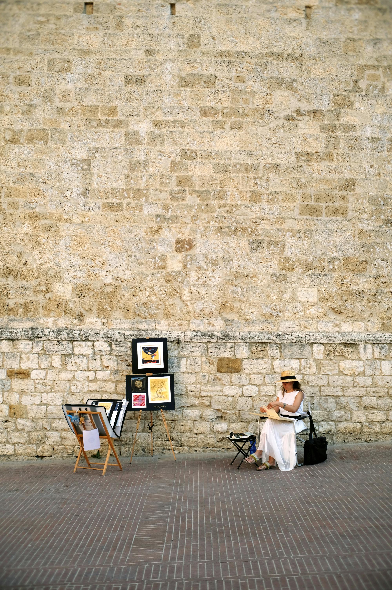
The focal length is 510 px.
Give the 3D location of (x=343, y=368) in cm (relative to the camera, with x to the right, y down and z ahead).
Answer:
(228, 114, 789)

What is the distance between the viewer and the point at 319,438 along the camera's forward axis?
7.19m

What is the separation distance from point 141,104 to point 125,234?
2.03 meters

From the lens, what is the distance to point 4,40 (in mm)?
7945

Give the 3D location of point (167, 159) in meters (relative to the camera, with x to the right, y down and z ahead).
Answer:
(-0.44, -2.10, 7.90)

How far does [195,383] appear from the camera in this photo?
779cm

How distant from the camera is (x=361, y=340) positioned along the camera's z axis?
7.89 m

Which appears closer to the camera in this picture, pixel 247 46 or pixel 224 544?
pixel 224 544

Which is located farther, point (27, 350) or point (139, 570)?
point (27, 350)

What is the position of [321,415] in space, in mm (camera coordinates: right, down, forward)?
(1937, 1852, 7852)

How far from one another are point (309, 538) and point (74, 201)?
223 inches

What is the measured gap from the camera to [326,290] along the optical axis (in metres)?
7.96

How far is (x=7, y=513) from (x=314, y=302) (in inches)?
201

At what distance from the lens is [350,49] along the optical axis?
806 centimetres

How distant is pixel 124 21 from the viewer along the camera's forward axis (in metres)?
7.97

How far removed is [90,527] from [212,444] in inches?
118

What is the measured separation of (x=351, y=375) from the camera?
7895 millimetres

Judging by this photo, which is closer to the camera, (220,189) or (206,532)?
(206,532)

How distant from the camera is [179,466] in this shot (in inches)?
281

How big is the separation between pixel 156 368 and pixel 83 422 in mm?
1304

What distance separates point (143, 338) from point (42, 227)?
2307mm
